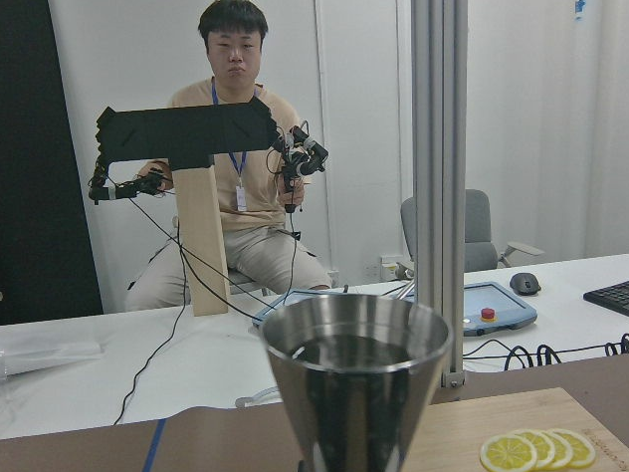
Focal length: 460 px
lens-to-point at (566, 198) distance	8.2 feet
direct distance the point at (93, 348)–the point at (566, 198)	7.9 feet
the point at (334, 62) distance from viewpoint	7.9 feet
measured depth of the point at (265, 85)	7.9 feet
depth to the point at (260, 219)	5.4 feet
the point at (93, 348) depth value	3.5 feet
